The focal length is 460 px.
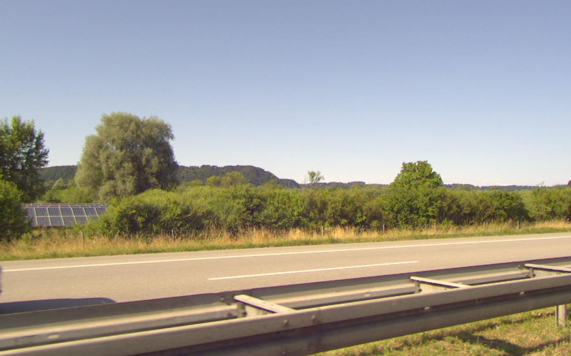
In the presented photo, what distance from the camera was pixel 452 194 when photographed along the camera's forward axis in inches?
1558

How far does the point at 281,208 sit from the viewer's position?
30.7 m

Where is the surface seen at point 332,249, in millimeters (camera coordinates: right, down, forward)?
(1451, 2180, 14514)

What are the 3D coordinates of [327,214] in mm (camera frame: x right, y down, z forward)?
(2909, 2515, 32560)

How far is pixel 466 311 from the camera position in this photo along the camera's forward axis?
3912mm

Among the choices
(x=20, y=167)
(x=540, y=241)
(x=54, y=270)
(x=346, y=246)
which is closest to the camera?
(x=54, y=270)

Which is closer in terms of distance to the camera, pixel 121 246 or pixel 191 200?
pixel 121 246

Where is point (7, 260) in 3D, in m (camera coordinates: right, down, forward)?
(-3.11, 0.89, 4.88)

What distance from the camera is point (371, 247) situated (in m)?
15.2

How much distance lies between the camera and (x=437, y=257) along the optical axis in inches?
487

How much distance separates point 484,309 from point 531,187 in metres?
53.1

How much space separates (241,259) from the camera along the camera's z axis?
1172cm

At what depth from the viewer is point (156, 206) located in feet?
83.7

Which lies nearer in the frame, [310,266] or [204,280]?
[204,280]

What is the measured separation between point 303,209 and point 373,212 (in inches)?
254

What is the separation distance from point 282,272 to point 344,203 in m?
25.1

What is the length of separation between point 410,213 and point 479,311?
35.1 meters

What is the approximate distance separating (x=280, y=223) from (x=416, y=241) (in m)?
13.4

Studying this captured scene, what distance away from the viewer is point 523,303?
4419 mm

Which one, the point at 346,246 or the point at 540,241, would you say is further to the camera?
the point at 540,241

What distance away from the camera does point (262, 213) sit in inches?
1193

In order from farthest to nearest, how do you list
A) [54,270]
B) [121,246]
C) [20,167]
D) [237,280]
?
[20,167] > [237,280] > [121,246] > [54,270]

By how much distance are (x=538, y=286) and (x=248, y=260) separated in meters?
7.54
